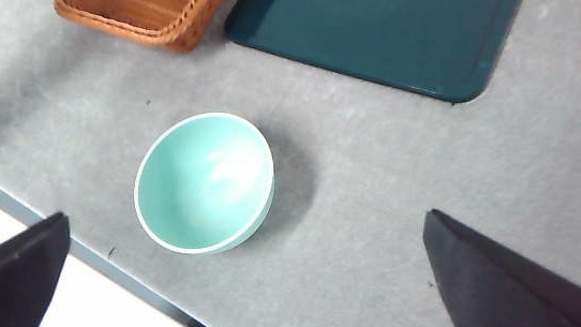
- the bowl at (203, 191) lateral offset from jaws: 1.6 inches to the left
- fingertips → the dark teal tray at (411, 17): 15.3 inches
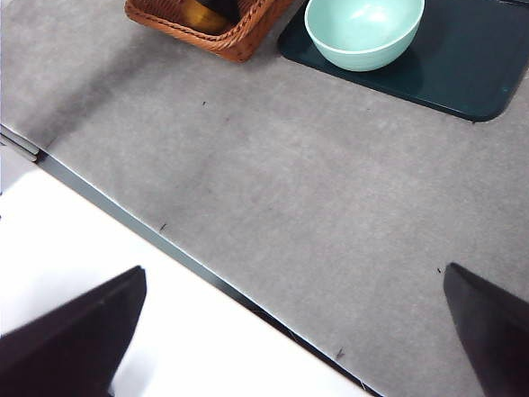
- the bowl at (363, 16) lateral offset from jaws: 3.1 inches to the right
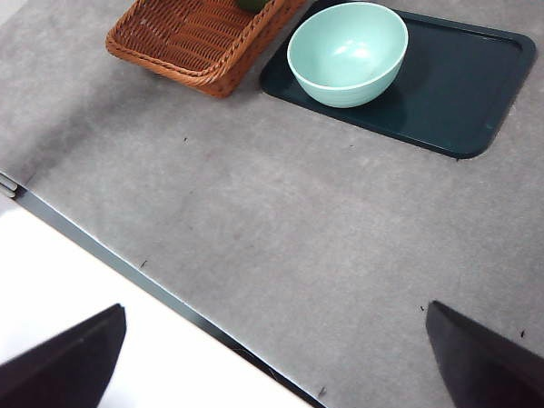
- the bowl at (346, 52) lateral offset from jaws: 3.1 inches to the right
